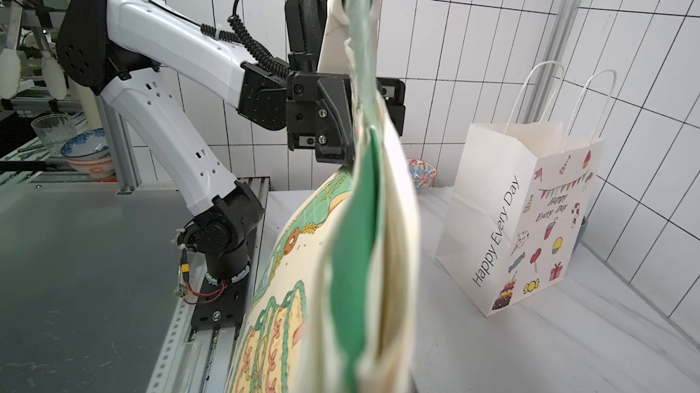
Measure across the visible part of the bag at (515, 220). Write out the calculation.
True size ≈ 31.1 cm
Endpoints: (491, 313), (541, 121)
Size in pixels = √((541 - 491)² + (313 - 121)²) = 198 px
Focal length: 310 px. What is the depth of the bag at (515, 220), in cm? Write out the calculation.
Distance = focal length × true size / size in pixels = 310 × 31.1 / 198 = 48.7 cm
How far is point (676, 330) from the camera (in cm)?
53.7
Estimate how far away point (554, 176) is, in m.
0.44
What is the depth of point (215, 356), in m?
0.42
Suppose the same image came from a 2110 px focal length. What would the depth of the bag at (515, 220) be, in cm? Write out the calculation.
Distance = focal length × true size / size in pixels = 2110 × 31.1 / 198 = 331.4 cm
